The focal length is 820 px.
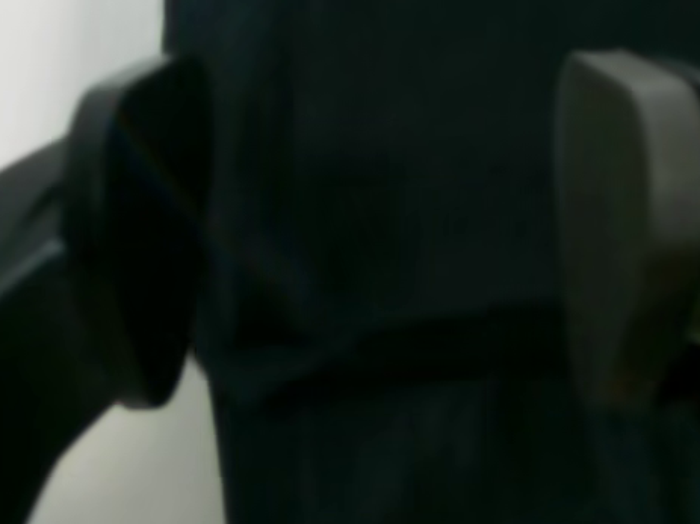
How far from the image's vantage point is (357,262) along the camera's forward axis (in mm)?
159

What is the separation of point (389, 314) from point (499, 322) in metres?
0.021

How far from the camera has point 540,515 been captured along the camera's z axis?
162 millimetres

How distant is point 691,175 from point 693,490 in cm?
10.1

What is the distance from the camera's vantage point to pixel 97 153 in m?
0.082

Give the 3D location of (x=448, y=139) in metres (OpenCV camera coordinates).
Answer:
(0.019, -0.024, 0.158)

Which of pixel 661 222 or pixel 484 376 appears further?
pixel 484 376

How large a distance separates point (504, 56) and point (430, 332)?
56 millimetres

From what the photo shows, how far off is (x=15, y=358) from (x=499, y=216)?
9.7 centimetres

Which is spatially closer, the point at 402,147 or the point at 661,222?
the point at 661,222

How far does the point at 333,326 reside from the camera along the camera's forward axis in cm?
16.1

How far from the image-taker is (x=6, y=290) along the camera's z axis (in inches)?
3.03

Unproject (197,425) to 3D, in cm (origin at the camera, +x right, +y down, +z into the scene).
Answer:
(-3.2, 3.4, 18.3)

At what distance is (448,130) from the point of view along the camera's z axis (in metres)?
0.158

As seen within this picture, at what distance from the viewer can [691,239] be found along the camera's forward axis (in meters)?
0.079

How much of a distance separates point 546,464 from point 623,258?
8.8cm

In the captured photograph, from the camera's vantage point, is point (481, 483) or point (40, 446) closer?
point (40, 446)

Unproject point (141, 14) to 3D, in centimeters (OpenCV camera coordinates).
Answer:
(-4.8, -5.7, 18.7)

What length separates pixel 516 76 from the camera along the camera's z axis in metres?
0.157

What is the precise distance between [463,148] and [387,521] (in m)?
0.074

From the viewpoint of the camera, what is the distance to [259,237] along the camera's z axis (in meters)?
0.159
